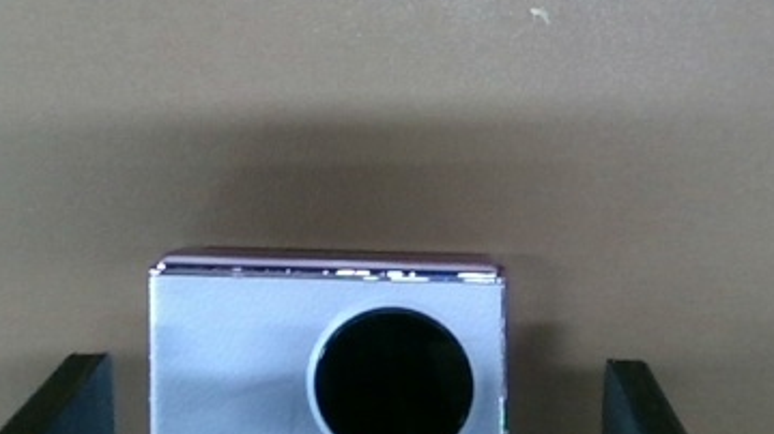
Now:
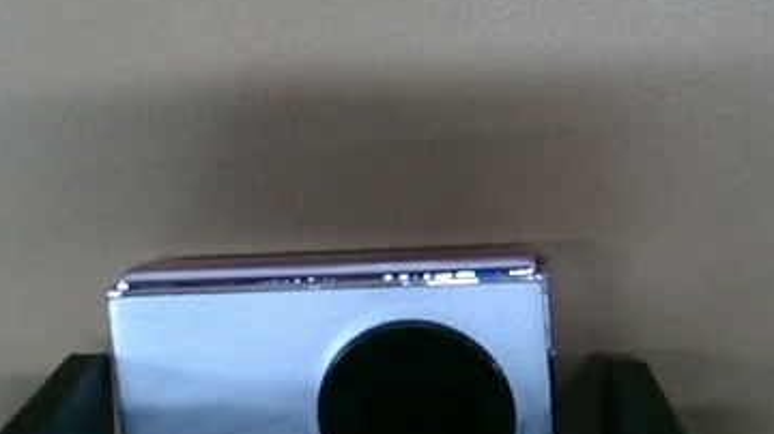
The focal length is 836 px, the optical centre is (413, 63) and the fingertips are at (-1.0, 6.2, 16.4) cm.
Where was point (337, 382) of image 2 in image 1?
[332, 354]
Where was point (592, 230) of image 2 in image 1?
[543, 248]
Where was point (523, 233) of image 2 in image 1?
[488, 246]
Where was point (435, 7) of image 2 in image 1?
[431, 59]
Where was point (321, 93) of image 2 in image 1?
[333, 122]
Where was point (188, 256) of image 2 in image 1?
[214, 246]
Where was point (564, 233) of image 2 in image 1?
[521, 248]
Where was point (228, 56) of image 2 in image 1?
[260, 86]
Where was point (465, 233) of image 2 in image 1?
[441, 243]
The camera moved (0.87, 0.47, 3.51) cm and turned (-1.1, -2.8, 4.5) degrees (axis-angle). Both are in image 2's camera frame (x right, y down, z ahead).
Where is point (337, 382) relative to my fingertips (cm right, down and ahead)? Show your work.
Same point in image 1: (332, 354)
Lens distortion: small
Corrected for the turn = (332, 354) rotated by (1.1, 2.8, -4.5) degrees = (396, 339)
Disparity in x = 396 − 337 = 59 px
Pixels from centre = 396 − 413 = -17 px
Depth = (focal length × move right − pixels from centre × move ahead) / disparity = (836 × 0.87 − (-17) × 3.51) / 59 = (727.32 − (-59.67)) / 59 = 786.99 / 59 = 13.3 cm
Right of the camera = (x − centre x) × depth / focal length = (337 − 413) × 13.3 / 836 = -1.2 cm
Down from the camera = (y − centre y) × depth / focal length = (382 − 63) × 13.3 / 836 = 5.1 cm
Offset = (right, down, depth) − fingertips = (-1.2, 5.1, 13.3) − (-1.0, 6.2, 16.4) = (-0.2, -1.1, -3.1) cm
Would the fingertips close on that exact spot? maybe
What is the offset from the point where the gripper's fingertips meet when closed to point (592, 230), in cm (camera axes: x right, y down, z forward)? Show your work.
Same point in image 1: (543, 248)
Lens distortion: small, but the point shifts too little to triangulate reliably
Depth ≈ 14.5 cm
Right of the camera = (x − centre x) × depth / focal length = (592 − 413) × 14.5 / 836 = 3.1 cm
Down from the camera = (y − centre y) × depth / focal length = (230 − 63) × 14.5 / 836 = 2.9 cm
Offset = (right, down, depth) − fingertips = (3.1, 2.9, 14.5) − (-1.0, 6.2, 16.4) = (4.1, -3.3, -1.9) cm
Would the fingertips close on that exact spot? no
